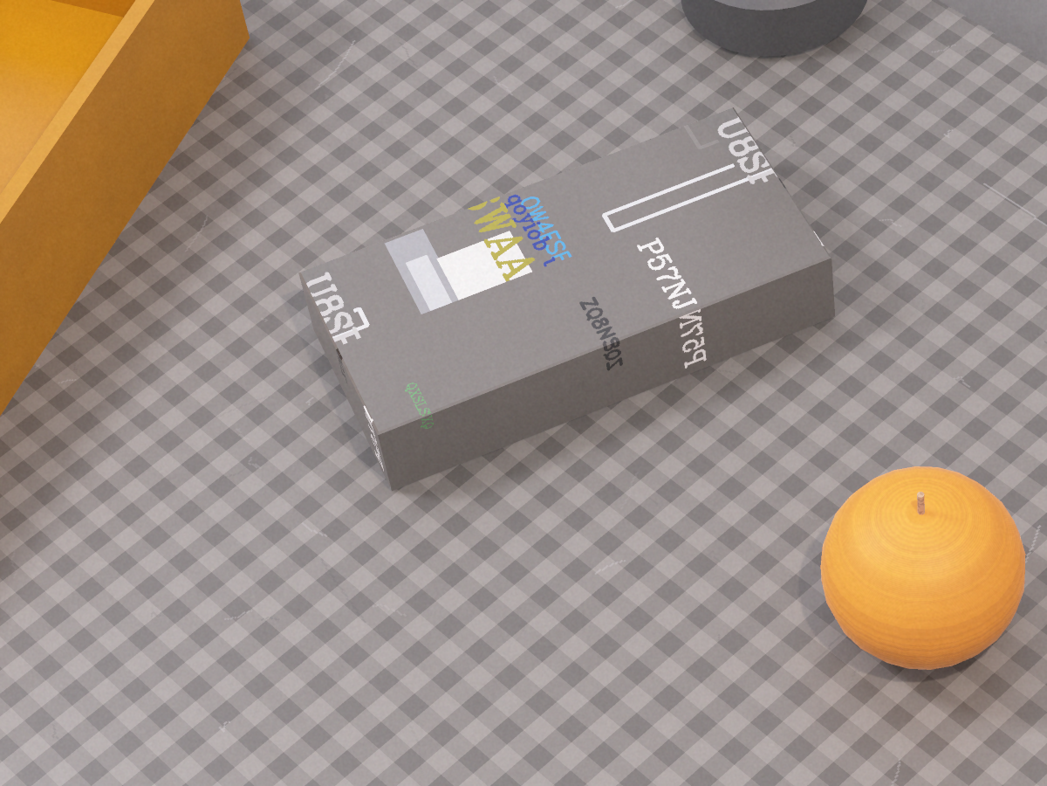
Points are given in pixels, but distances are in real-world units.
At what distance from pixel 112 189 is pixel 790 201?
0.929 feet

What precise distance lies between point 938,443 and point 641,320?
12.2 centimetres

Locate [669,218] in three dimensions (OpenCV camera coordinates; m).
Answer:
(0.057, -0.068, 1.202)

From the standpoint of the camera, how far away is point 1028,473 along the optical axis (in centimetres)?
114.9

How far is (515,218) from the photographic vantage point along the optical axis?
1.21m

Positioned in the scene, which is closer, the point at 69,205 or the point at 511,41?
the point at 69,205

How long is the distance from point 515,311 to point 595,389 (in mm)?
43

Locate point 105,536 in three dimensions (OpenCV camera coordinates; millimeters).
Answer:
(-162, 56, 1183)

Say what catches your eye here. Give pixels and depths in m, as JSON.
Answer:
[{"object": "box", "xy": [567, 296], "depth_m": 1.183}]

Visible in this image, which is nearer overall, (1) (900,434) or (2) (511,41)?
(1) (900,434)

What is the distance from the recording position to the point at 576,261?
1.19 m

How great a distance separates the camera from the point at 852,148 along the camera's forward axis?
1.26 metres

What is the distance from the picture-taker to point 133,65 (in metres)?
1.26

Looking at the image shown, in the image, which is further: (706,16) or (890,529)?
(706,16)

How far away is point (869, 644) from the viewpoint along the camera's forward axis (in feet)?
3.52

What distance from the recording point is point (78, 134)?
123.0cm

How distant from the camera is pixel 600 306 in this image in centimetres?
117.8

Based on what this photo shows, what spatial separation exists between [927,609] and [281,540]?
261 millimetres
